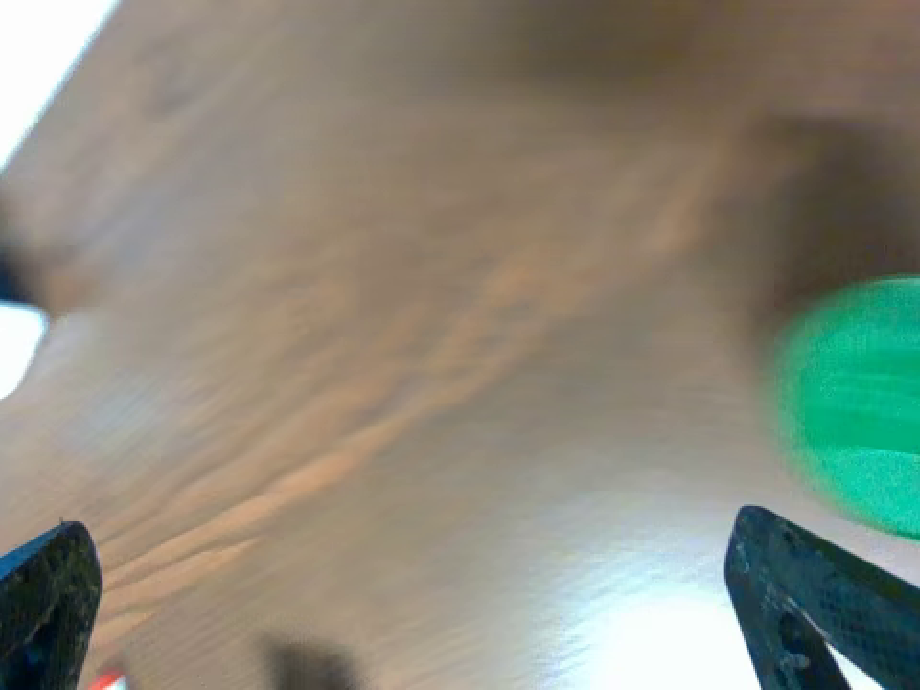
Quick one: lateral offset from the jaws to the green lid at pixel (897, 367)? 119 mm to the right
